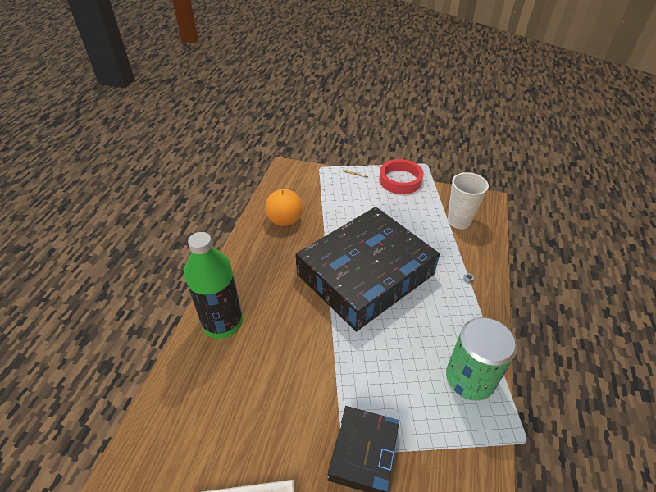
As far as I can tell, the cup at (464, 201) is 33.3 inches from the camera.
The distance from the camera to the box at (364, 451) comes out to 22.7 inches.
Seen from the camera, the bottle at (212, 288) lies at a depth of 25.0 inches.
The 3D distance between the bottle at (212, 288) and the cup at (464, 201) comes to 19.3 inches.
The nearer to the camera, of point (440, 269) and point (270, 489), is point (270, 489).
